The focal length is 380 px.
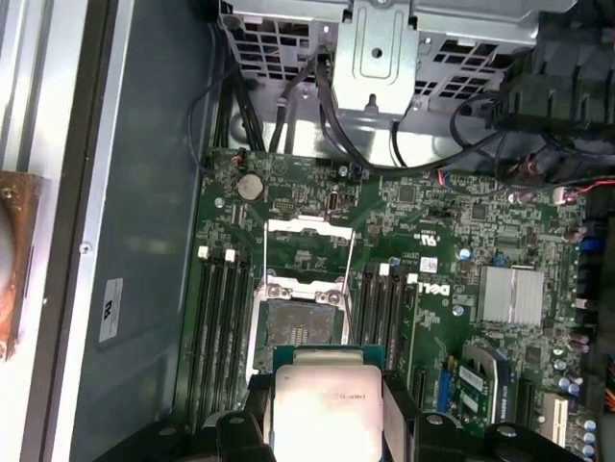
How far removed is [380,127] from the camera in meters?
0.319

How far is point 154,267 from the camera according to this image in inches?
9.27

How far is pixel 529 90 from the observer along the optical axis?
0.228 m

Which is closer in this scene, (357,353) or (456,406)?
(357,353)

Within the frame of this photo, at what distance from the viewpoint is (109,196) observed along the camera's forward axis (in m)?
0.158

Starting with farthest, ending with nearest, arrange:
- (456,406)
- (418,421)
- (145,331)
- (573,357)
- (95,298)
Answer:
(573,357), (456,406), (145,331), (95,298), (418,421)

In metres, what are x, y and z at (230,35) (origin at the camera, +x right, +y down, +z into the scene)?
(-0.051, -0.134, 0.255)

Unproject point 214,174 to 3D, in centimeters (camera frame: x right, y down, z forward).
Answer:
(-7.2, -4.8, 30.4)

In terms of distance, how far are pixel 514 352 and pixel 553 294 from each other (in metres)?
0.055

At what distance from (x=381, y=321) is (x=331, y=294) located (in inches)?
1.72

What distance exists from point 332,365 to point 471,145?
21.3cm

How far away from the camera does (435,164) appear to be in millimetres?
293

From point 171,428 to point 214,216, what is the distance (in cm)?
21.4

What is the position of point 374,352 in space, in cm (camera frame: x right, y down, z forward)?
(2.9, 5.0, 16.0)

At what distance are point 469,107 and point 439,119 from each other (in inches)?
1.14

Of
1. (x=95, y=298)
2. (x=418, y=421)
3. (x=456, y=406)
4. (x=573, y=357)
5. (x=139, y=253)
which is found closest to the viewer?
(x=418, y=421)

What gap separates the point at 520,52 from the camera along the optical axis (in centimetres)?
23.5

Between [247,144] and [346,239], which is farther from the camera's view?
[247,144]

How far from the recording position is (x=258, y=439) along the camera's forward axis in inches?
3.81

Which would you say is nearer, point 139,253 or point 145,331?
point 139,253

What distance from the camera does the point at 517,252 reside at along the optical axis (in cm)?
29.7

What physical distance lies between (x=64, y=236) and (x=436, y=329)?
0.255m

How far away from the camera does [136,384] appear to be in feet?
0.758
